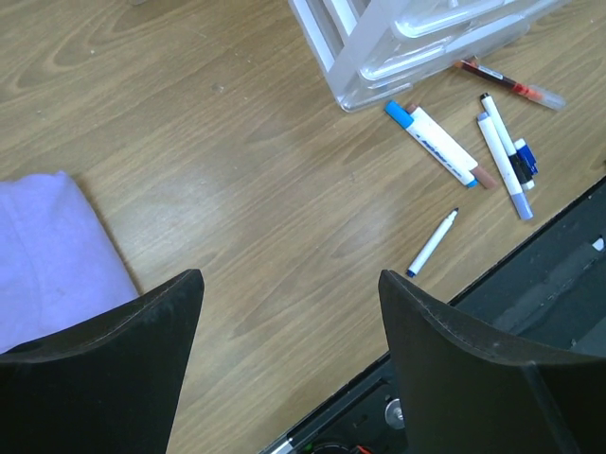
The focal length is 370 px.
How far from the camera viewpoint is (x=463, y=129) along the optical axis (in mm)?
388

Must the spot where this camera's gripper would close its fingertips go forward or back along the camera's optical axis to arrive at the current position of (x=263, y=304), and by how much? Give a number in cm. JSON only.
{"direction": "forward", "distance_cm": 20.0}

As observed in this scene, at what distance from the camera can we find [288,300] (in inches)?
13.90

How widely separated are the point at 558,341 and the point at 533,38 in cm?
33.7

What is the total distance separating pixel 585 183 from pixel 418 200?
0.209m

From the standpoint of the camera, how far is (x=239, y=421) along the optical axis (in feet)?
1.131

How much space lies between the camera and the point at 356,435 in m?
0.362

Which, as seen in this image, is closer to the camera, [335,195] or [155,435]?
[155,435]

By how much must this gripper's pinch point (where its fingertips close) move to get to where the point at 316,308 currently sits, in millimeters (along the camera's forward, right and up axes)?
(209, 17, -56)

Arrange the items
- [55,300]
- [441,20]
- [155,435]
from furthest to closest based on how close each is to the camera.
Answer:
[55,300] → [441,20] → [155,435]

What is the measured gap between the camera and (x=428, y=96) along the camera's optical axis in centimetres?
38.1

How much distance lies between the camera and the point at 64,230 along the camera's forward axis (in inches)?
11.31

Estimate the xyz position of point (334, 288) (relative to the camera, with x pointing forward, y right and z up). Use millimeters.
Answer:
(362, 28, -55)

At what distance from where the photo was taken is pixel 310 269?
1.171 ft

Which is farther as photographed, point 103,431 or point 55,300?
point 55,300

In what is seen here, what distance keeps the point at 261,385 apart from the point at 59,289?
7.52 inches

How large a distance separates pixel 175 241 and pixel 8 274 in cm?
12.4

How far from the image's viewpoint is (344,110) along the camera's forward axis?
0.359m

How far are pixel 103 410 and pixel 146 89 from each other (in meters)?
0.318

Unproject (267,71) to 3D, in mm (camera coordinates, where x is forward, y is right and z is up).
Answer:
(350, -36, 152)

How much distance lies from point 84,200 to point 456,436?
0.322 meters

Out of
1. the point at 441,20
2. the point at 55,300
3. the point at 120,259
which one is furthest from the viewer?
the point at 120,259

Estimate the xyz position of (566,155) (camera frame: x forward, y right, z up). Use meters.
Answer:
(0.412, 0.293, 0.085)

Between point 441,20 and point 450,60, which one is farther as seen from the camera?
point 450,60

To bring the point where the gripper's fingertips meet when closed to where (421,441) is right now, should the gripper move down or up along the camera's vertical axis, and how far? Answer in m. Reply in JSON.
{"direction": "down", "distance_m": 0.037}

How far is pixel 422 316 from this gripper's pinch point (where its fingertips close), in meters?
0.065

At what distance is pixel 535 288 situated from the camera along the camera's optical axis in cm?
40.3
